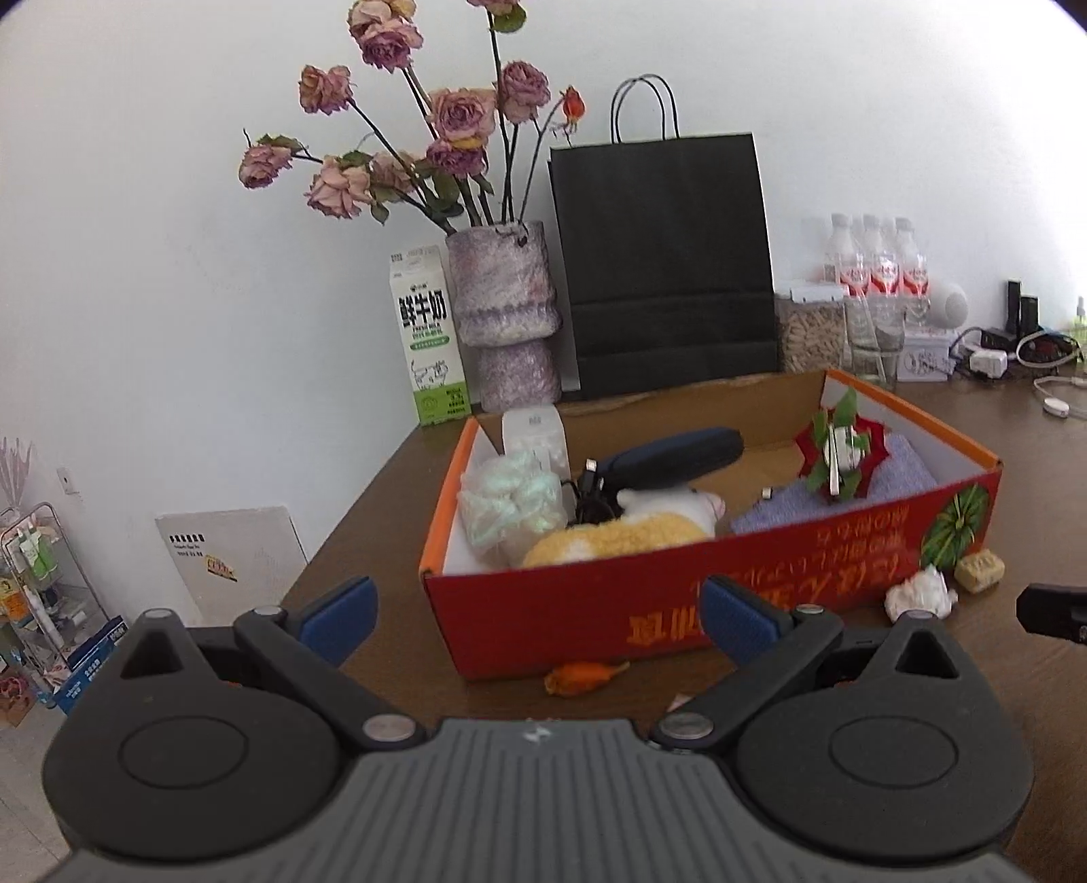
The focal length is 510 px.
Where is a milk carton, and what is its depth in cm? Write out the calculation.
Location: (416, 277)
Endpoints: (402, 340), (454, 330)
Apparent size = sqrt((454 - 402)^2 + (340 - 330)^2) = 53 px
True size: about 7.0 cm
Depth = focal length * true size / apparent size = 510 * 7.0 / 53 = 67.4 cm
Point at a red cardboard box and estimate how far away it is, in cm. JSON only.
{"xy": [507, 623], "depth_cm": 22.4}
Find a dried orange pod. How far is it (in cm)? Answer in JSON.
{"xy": [575, 678], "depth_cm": 22.5}
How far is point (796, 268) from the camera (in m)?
0.648
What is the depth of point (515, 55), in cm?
56.1
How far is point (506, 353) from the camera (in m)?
0.629
